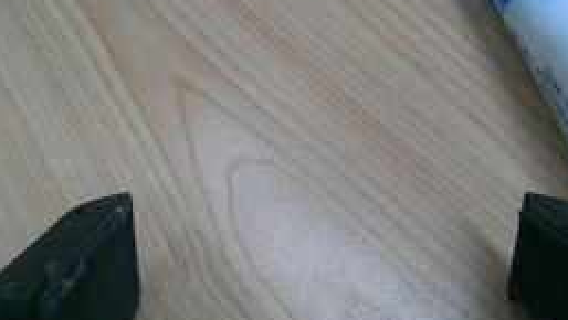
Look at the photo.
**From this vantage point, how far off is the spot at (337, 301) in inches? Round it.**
4 in

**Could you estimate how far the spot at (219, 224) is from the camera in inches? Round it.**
4 in

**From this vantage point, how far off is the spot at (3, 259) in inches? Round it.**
4 in

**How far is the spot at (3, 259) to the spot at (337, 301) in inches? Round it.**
3 in

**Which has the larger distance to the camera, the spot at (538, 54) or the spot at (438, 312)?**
the spot at (538, 54)

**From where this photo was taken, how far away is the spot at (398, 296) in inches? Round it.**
4 in

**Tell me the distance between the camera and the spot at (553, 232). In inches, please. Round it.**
3 in

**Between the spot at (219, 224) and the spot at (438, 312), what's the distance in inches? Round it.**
2 in

